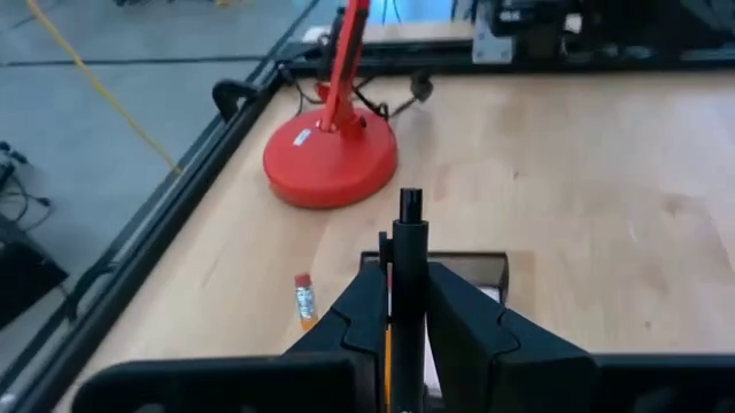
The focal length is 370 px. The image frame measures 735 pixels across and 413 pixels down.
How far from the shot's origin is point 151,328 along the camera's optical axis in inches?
12.64

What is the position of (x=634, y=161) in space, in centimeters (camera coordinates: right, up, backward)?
(25.9, 5.0, -36.1)

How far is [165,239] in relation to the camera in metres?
0.384

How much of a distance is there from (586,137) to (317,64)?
0.387 m

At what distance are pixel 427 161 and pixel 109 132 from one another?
2.560m

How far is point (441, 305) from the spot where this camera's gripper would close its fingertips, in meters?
0.027

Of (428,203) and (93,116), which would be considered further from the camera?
(93,116)

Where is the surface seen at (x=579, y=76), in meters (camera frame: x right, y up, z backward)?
(0.266, 0.173, -0.470)

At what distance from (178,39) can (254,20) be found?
666 mm

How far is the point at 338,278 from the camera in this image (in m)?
0.327

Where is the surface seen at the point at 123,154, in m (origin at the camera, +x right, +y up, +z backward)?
(-1.404, 0.327, -2.094)

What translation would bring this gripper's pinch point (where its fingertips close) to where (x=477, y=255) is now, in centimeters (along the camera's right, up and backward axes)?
(6.7, -1.2, -15.8)

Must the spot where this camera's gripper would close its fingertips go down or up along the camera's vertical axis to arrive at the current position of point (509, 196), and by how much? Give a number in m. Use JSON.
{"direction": "up", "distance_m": 0.033}

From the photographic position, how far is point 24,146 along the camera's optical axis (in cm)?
231.5

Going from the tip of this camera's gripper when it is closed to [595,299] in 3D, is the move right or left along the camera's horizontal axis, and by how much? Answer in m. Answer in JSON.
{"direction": "right", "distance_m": 0.159}

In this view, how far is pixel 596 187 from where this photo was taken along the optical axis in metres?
0.347

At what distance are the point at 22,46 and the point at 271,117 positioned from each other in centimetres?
434.2

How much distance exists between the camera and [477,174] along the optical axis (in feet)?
1.257

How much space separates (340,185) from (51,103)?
10.945ft

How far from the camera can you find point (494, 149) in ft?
1.327

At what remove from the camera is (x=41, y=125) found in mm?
2474

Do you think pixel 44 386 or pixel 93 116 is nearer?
pixel 44 386

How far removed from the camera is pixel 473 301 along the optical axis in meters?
0.078

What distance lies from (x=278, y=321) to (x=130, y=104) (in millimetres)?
2781

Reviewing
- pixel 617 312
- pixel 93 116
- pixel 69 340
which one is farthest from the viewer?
pixel 93 116

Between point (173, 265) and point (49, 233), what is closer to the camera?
point (173, 265)

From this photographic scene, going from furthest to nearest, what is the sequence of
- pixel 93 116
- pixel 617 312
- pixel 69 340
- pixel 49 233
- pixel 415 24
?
1. pixel 93 116
2. pixel 49 233
3. pixel 415 24
4. pixel 69 340
5. pixel 617 312
